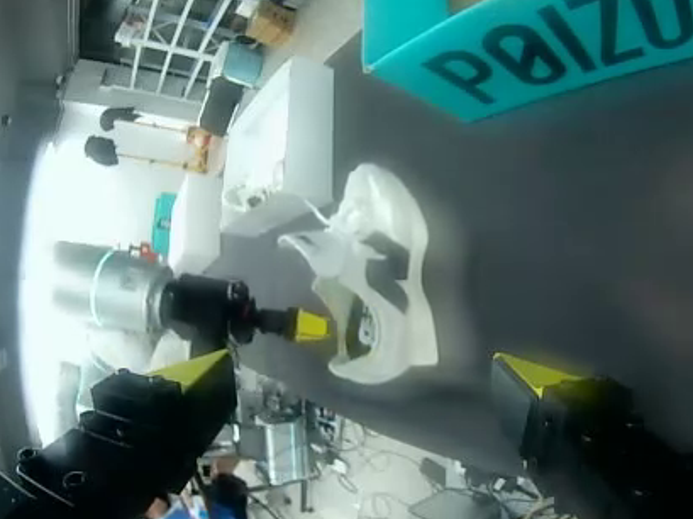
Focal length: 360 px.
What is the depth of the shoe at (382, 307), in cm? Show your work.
Actual size ≈ 22.1 cm
Edges: (340, 204), (407, 368)
Size in pixels = sqrt((407 - 340)^2 + (368 - 204)^2) = 177 px
Depth = focal length * actual size / size in pixels = 360 * 22.1 / 177 = 44.9 cm
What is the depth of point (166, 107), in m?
4.190
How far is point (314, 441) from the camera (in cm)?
187.7
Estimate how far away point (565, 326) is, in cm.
29.2
